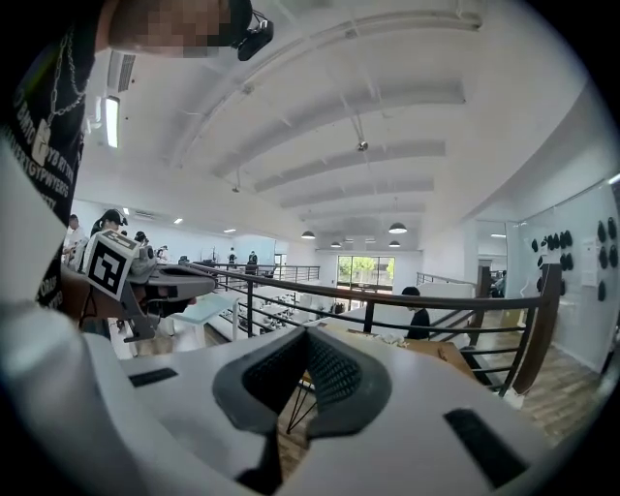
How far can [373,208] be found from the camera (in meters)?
5.370

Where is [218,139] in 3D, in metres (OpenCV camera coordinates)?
(-1.899, -2.348, 2.294)

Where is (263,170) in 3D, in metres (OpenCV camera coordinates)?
(-1.329, -2.349, 3.711)

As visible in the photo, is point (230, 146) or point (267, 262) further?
point (267, 262)

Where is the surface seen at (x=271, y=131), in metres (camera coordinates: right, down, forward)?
(-0.735, -2.339, 2.287)

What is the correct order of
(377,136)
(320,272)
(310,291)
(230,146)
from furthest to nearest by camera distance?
(320,272)
(230,146)
(377,136)
(310,291)

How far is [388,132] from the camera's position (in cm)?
212.3

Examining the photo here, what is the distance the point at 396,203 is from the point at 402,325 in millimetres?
5204

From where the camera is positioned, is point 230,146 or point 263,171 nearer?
point 230,146

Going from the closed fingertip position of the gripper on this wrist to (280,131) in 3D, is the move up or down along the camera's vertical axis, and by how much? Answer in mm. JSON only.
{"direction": "up", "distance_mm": 2377}

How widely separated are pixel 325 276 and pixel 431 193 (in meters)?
5.370

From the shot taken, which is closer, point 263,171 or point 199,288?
point 199,288

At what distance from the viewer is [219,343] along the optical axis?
1.661 meters

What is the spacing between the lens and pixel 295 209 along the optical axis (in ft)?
19.769

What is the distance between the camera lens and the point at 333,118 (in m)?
1.849

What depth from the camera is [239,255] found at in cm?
573.2

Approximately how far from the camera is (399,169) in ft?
10.267

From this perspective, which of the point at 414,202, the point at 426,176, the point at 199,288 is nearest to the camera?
the point at 199,288

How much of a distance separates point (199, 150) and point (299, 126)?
2355 millimetres

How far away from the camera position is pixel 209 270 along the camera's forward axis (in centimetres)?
229.4

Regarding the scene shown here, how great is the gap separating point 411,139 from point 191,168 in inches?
207.82

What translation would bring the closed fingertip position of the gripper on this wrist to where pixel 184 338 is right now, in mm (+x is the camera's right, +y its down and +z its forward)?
(-1818, 1192, 1449)

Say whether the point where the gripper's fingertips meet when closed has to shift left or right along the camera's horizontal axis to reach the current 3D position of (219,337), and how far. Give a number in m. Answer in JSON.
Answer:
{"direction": "left", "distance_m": 1.339}

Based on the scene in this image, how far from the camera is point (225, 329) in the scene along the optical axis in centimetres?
190.1

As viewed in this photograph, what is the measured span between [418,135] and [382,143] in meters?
0.774

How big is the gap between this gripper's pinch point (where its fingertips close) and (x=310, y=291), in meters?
1.195

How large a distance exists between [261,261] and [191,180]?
12.271ft
